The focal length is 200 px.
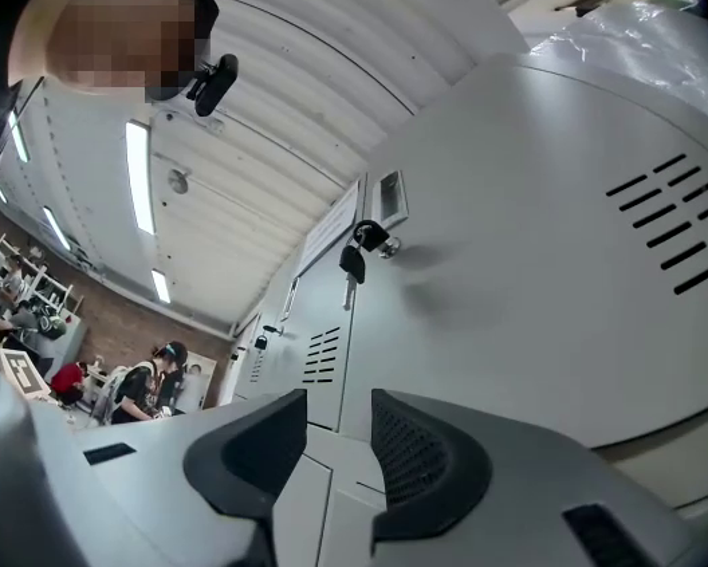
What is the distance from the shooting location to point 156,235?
1955 millimetres

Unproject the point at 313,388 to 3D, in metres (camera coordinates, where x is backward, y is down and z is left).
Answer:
(-0.200, 0.112, 0.043)

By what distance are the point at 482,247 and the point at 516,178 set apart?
59 millimetres

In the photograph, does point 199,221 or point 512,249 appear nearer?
point 512,249

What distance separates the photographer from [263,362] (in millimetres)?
389

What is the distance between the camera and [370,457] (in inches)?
4.23

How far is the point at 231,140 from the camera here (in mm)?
1183

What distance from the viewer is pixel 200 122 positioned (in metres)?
1.039

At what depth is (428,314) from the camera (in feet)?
0.433

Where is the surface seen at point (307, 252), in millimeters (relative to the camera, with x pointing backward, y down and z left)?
(-456, -71, 106)

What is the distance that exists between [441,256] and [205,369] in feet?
15.515

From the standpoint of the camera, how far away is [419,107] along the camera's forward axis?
101.8 cm

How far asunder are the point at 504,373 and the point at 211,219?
2.416 meters

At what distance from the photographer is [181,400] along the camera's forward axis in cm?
248.7

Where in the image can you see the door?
(561,255)

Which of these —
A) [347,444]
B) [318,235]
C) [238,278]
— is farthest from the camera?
[238,278]

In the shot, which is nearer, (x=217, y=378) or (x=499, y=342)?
(x=499, y=342)

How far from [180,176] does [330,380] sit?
170.0 centimetres
